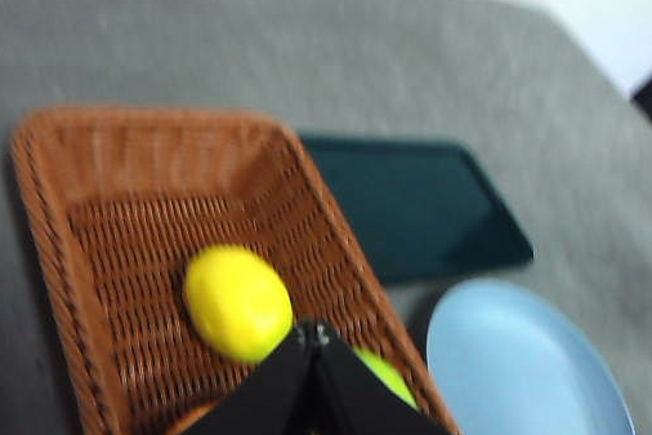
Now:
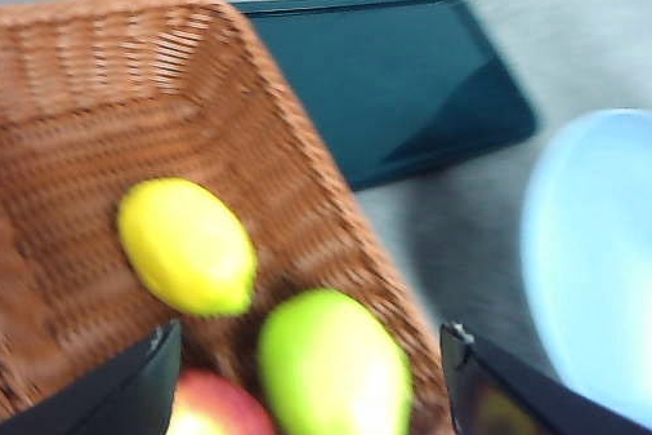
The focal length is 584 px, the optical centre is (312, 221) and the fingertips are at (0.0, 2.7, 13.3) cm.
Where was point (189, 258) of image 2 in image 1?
[245, 307]
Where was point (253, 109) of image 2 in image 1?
[298, 208]
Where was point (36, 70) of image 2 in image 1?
[131, 161]
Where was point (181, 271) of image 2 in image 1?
[236, 320]
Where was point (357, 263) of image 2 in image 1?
[381, 335]
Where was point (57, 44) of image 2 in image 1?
[151, 143]
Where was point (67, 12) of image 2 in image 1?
[166, 120]
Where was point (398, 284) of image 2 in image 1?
[415, 355]
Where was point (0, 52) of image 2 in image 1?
[108, 143]
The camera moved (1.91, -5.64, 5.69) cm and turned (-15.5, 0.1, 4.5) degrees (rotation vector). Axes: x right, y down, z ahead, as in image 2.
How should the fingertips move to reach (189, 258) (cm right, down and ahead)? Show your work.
Match in image 1: (245, 307)
Lens distortion: small
With the camera's turn undone = (245, 307) rotated by (15.5, -0.1, -4.5) degrees = (245, 153)
Parallax in y = 153 - 258 = -105 px
Pixels from centre = 153 - 221 = -68 px
Depth = (focal length * move down - pixels from centre * move ahead) / parallax = (584 * (-5.64) - (-68) * 5.69) / (-105) = (-3293.76 - (-386.92)) / (-105) = -2906.84 / (-105) = 27.7 cm
Right of the camera = (x - centre x) * depth / focal length = (189 - 312) * 27.7 / 584 = -5.8 cm
Down from the camera = (y - centre y) * depth / focal length = (258 - 221) * 27.7 / 584 = 1.8 cm
Offset = (right, down, depth) - fingertips = (-5.8, 1.8, 27.7) - (0.0, 2.7, 13.3) = (-5.8, -0.9, 14.4) cm
Between the fingers? no
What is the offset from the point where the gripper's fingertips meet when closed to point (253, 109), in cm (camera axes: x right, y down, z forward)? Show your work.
Match in image 1: (298, 208)
Lens distortion: small
With the camera's turn undone = (298, 208) rotated by (15.5, -0.1, -4.5) degrees = (289, 46)
Parallax in y = 46 - 109 = -63 px
Pixels from centre = 46 - 221 = -175 px
Depth = (focal length * move down - pixels from centre * move ahead) / parallax = (584 * (-5.64) - (-175) * 5.69) / (-63) = (-3293.76 - (-995.75)) / (-63) = -2298.01 / (-63) = 36.5 cm
Right of the camera = (x - centre x) * depth / focal length = (253 - 312) * 36.5 / 584 = -3.7 cm
Down from the camera = (y - centre y) * depth / focal length = (109 - 221) * 36.5 / 584 = -7.0 cm
Offset = (right, down, depth) - fingertips = (-3.7, -7.0, 36.5) - (0.0, 2.7, 13.3) = (-3.7, -9.7, 23.2) cm
Between the fingers? no
